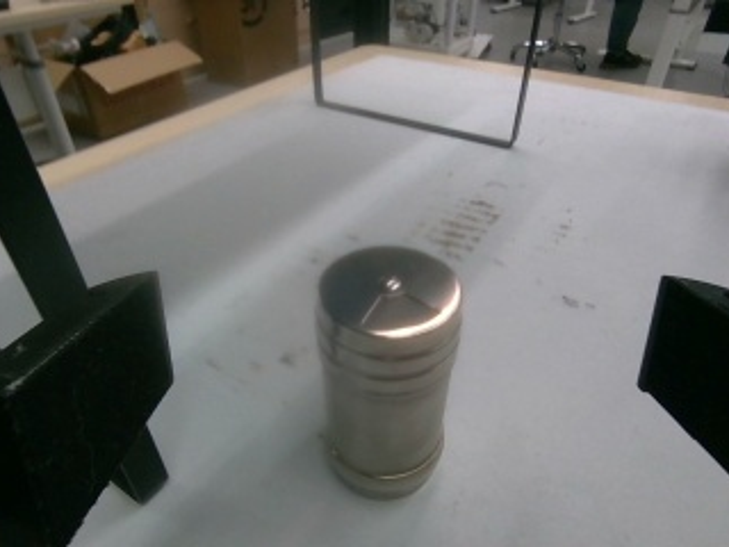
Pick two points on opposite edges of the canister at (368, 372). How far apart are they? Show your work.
Actual size: about 3.5 cm
Endpoints: (324, 372), (449, 372)
Size in the image = 449 - 324 = 125 px
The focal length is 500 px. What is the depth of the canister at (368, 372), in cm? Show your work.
Depth = focal length * actual size / size in the image = 500 * 3.5 / 125 = 14.0 cm
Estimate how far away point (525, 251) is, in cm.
28.8
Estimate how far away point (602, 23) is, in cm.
363.4
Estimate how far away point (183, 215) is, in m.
0.32
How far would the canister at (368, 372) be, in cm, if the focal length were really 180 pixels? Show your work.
Depth = focal length * actual size / size in the image = 180 * 3.5 / 125 = 5.0 cm
